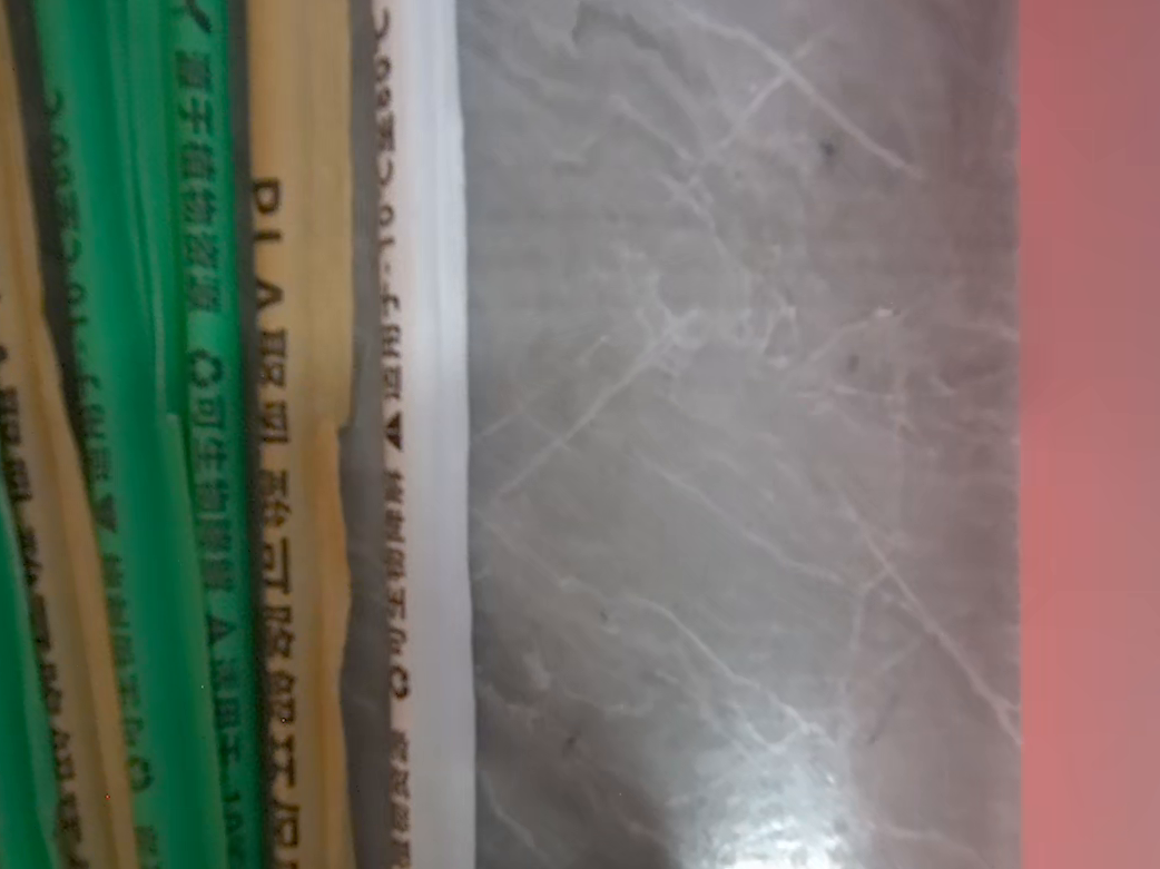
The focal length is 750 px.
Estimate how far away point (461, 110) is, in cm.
9.1
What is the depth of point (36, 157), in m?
0.09
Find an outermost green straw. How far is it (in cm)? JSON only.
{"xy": [129, 406], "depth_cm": 8.7}
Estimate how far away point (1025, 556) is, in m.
0.10
